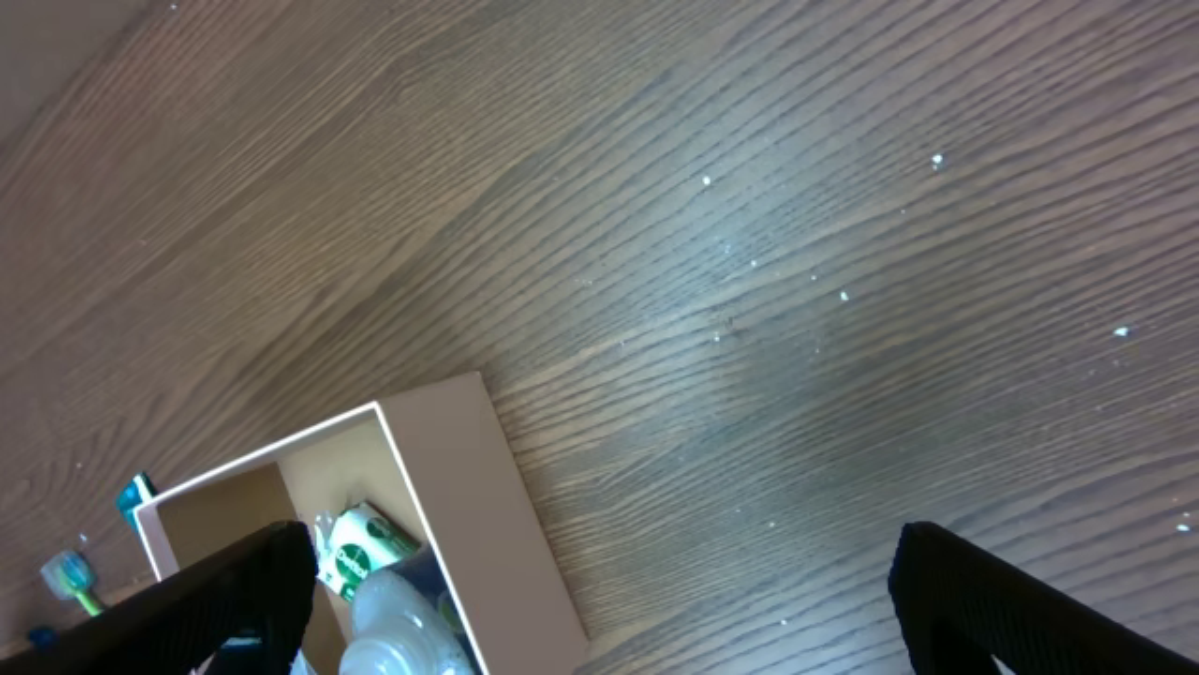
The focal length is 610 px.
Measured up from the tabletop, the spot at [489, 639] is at 0.092 metres.
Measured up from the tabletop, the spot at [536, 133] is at 0.000 metres.
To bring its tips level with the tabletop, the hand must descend 0.261 metres.
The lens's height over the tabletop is 0.348 metres.
